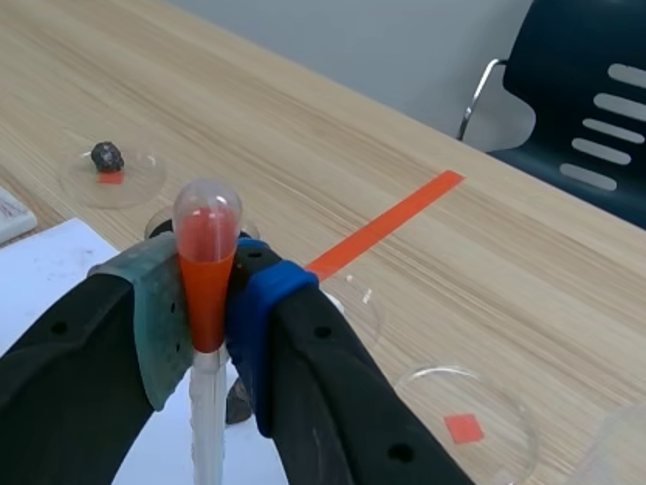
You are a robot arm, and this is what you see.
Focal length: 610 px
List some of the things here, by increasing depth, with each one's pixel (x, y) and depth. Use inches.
1. dark rock: [239, 409]; 14.0 in
2. clear petri dish: [350, 295]; 18.1 in
3. clear petri dish: [163, 216]; 19.8 in
4. dark rock: [106, 157]; 20.9 in
5. clear petri dish: [141, 178]; 21.2 in

